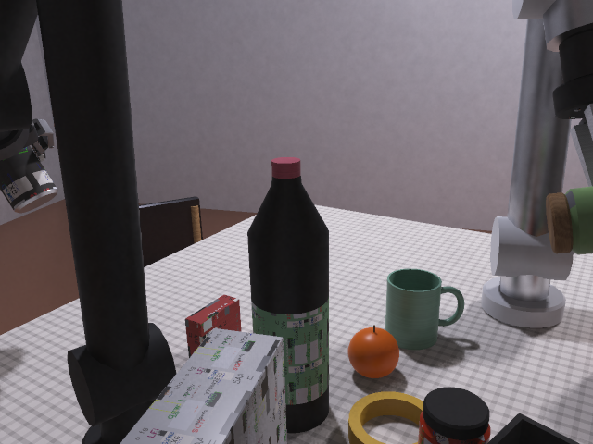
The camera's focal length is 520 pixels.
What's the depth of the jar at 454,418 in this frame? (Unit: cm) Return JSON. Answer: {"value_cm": 46}
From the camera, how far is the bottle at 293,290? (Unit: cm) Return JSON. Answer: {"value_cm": 54}
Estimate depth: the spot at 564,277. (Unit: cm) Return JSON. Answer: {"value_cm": 79}
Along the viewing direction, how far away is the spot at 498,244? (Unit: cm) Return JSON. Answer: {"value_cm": 79}
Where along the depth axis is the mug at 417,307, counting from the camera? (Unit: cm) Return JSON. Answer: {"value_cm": 73}
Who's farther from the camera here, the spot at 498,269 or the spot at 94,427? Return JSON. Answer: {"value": "spot at 498,269"}
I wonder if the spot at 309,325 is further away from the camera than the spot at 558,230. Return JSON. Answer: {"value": true}
